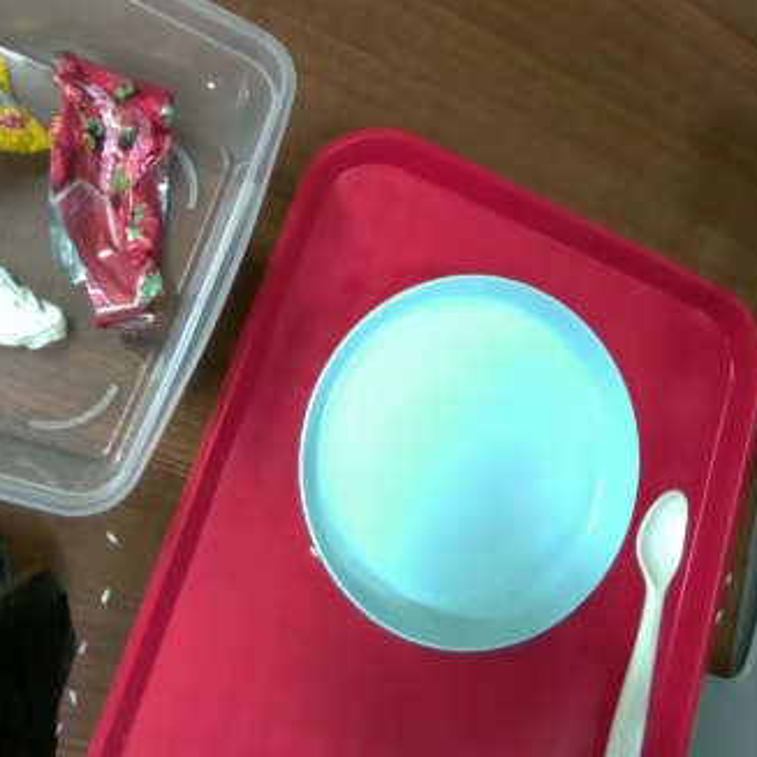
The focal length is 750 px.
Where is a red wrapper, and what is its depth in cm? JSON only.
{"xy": [112, 123], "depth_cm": 32.9}
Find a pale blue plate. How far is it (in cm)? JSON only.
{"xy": [468, 436], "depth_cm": 39.4}
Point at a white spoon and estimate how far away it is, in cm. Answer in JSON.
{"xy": [663, 526], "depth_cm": 42.4}
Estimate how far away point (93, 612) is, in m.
0.32
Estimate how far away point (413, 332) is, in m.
0.39
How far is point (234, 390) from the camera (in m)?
0.35
